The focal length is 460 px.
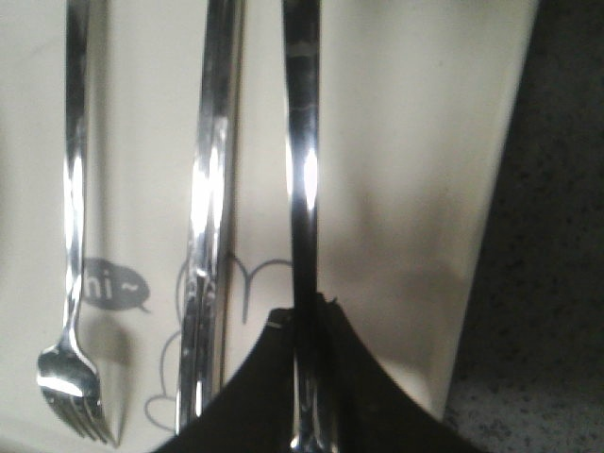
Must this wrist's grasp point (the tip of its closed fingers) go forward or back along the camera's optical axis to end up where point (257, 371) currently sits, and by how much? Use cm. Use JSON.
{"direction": "back", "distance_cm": 3.3}

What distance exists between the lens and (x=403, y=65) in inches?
4.82

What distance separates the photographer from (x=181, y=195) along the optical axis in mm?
148

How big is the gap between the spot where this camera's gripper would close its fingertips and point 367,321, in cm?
2.9

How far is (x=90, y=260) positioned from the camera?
162 millimetres

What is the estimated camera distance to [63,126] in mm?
154

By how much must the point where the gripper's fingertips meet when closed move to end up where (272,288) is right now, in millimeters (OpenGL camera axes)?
(-11, 9, -30)

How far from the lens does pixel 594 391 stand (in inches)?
5.03

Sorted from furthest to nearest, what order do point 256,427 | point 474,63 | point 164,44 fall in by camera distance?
1. point 164,44
2. point 474,63
3. point 256,427

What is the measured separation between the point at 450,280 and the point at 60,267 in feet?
0.43

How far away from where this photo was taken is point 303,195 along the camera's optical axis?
95mm

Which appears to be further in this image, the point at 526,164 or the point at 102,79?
the point at 102,79

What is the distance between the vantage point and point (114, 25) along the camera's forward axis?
141mm

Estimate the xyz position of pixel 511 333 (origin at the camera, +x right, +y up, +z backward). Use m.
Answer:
(0.059, -0.033, -0.130)

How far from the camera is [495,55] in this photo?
0.380 ft

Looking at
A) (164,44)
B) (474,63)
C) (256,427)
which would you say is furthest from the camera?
(164,44)

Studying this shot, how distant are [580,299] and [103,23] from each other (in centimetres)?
15.7

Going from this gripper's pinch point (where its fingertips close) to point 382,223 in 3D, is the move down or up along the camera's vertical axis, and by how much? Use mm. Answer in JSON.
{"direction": "up", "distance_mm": 30}

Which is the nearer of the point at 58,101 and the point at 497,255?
the point at 497,255

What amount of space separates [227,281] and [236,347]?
2.3 cm

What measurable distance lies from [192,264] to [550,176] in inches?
4.20

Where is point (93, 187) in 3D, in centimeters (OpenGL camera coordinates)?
(-6.8, 0.9, -15.6)

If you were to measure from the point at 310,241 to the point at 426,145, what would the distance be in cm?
4.7

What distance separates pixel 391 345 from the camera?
140 mm

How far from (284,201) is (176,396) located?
83 millimetres

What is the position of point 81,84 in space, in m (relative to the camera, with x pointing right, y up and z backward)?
(-0.068, 0.041, -0.147)

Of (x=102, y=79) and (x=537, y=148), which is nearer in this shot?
(x=537, y=148)
